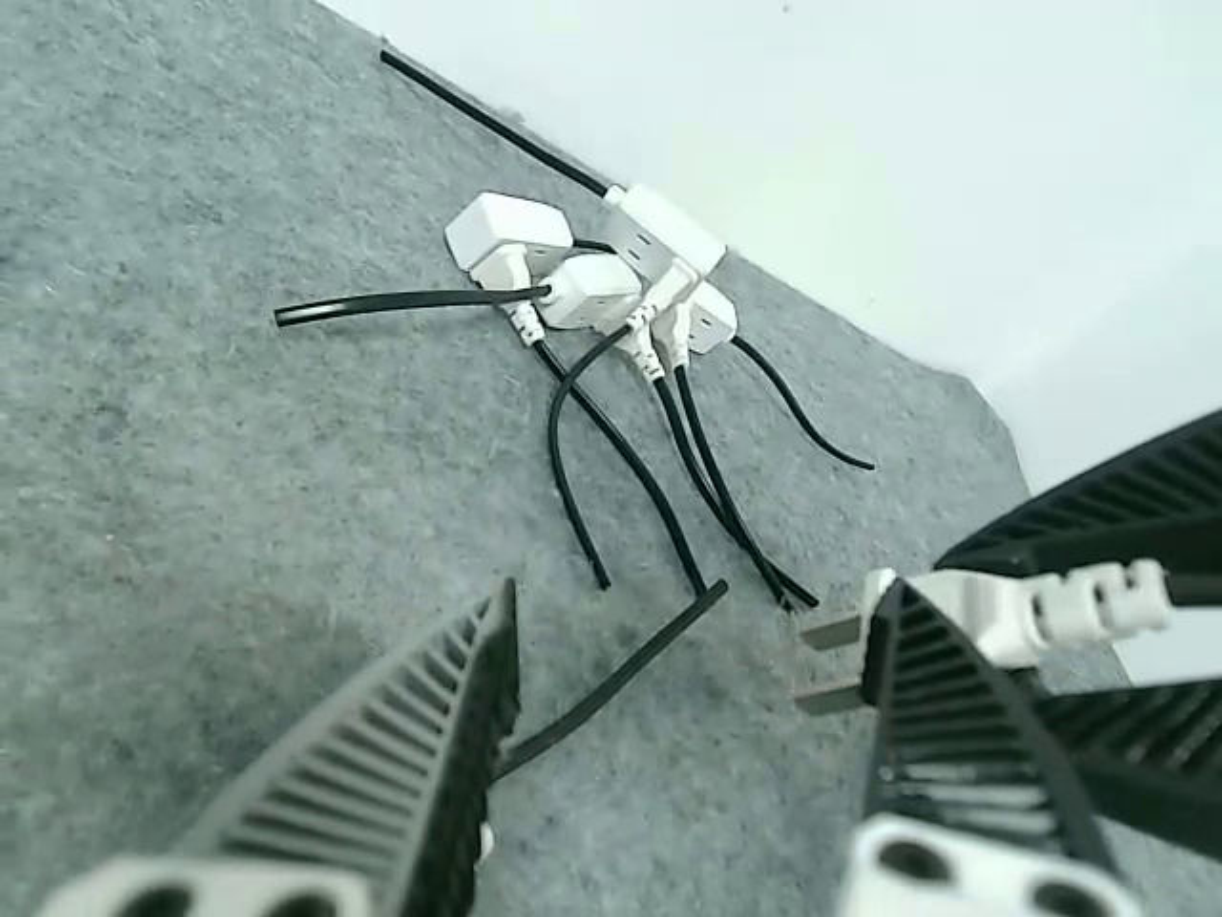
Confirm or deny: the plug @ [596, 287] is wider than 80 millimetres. no
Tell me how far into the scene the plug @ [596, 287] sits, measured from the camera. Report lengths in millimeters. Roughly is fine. about 364 millimetres
